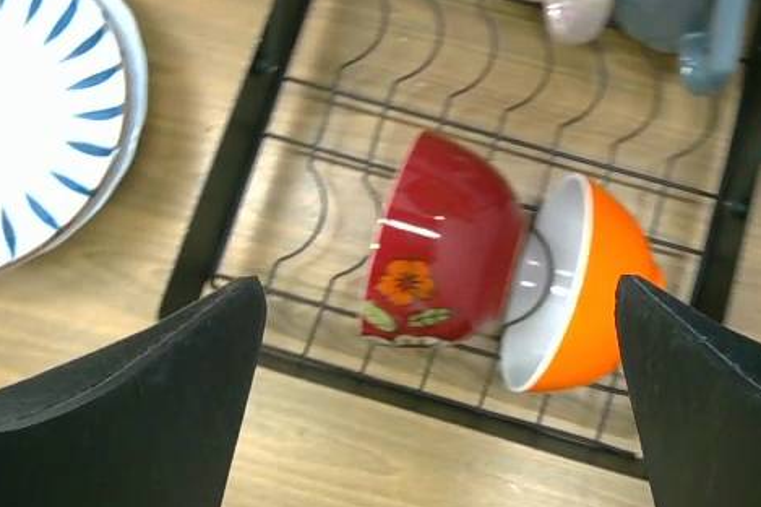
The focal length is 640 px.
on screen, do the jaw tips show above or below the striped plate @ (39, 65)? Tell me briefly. The jaw tips appear below the striped plate @ (39, 65) in the picture.
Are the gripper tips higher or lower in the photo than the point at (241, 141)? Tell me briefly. In the photo, the gripper tips appear lower than the point at (241, 141).
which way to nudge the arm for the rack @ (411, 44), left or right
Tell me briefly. The answer is left.
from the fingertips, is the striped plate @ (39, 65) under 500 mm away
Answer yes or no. Yes.
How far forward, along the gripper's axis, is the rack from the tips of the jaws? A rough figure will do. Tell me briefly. 269 mm more.
